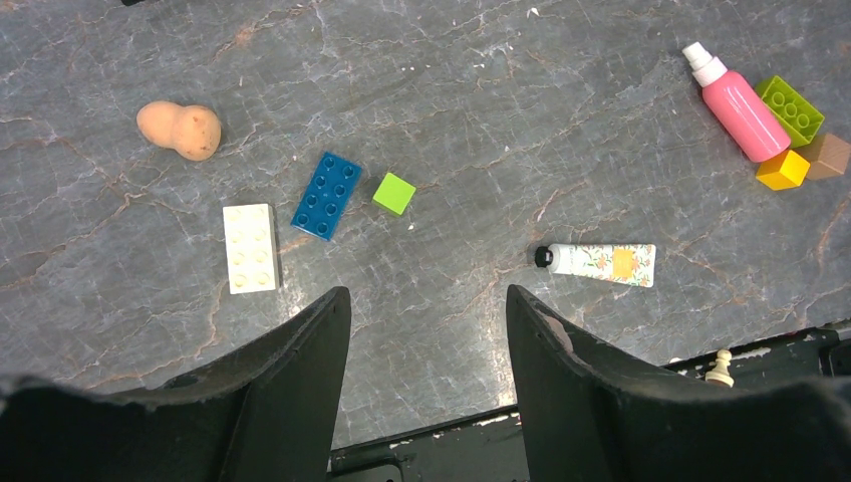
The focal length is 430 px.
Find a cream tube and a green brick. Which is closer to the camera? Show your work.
Cream tube: pixel (618, 263), depth: about 36.8 cm
Green brick: pixel (394, 193), depth: about 32.7 cm
Depths: 32.7 < 36.8
Closer: green brick
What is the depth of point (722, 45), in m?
0.411
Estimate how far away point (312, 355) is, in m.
0.098
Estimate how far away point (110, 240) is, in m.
0.316
